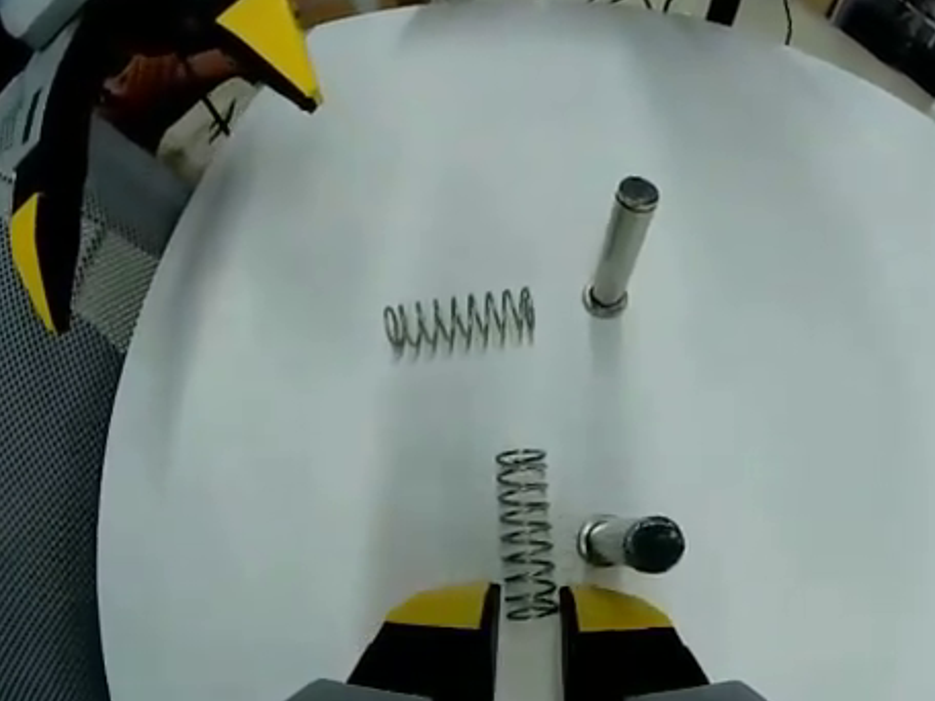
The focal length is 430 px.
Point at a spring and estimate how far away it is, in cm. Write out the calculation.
Location: (519, 470)
Opposite edges: (502, 536), (551, 533)
Span in pixels = sqrt((551 - 502)^2 + (536 - 533)^2) = 49 px
True span ≈ 1.5 cm
Depth = focal length * true span / span in pixels = 430 * 1.5 / 49 = 13.2 cm
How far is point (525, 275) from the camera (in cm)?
16.2
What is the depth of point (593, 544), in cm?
12.1
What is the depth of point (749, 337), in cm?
15.4
